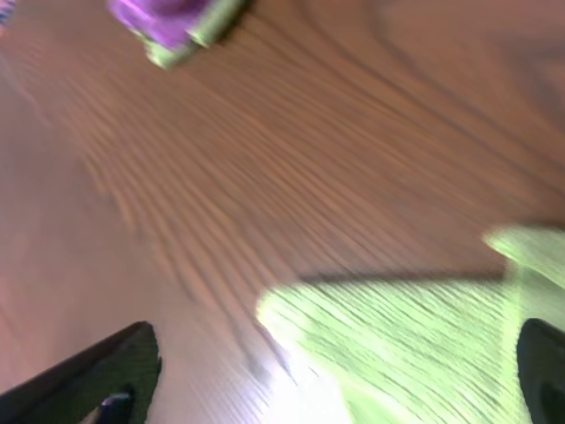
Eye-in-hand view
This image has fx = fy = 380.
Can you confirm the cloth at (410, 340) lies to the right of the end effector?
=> Yes
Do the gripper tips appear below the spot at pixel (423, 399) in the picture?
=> No.
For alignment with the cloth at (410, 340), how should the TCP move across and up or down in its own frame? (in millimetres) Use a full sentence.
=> It's 41 millimetres to the right and 77 millimetres down in the gripper's frame.
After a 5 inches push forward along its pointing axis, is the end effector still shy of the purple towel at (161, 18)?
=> Yes
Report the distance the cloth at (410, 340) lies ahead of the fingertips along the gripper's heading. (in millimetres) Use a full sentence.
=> Ignoring sideways offset, the cloth at (410, 340) is ahead of the fingertips along the gripper's pointing direction by 85 millimetres.
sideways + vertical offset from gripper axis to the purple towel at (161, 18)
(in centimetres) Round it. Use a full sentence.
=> It's 14 centimetres to the left and 9 centimetres up in the gripper's frame.
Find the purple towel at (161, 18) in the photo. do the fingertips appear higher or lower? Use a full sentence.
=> The fingertips are lower in the photo.
